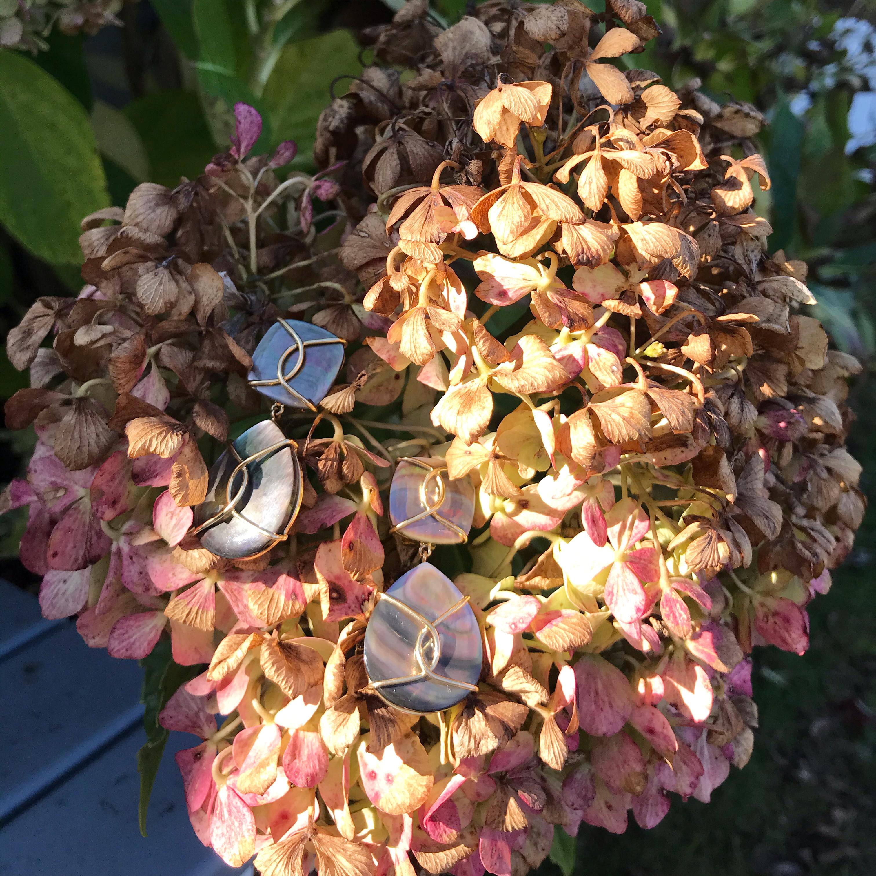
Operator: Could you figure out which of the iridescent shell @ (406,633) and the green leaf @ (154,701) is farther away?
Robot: The green leaf
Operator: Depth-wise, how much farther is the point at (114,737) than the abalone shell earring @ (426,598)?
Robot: 4.7 inches
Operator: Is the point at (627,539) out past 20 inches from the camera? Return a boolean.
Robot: False
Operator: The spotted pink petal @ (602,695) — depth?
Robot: 10.2 inches
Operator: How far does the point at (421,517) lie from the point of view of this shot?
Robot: 9.4 inches
